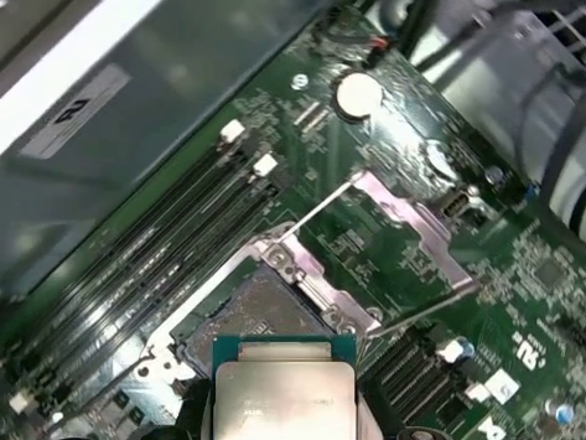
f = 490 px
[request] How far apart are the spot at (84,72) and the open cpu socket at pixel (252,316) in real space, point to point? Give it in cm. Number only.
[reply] 16.6
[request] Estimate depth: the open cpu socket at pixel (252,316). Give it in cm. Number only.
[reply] 22.7
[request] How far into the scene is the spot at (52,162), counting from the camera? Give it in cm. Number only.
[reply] 12.7
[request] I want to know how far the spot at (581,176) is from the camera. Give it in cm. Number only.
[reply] 25.4
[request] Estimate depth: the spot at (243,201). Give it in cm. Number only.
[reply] 22.5
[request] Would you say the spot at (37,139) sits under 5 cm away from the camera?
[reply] no
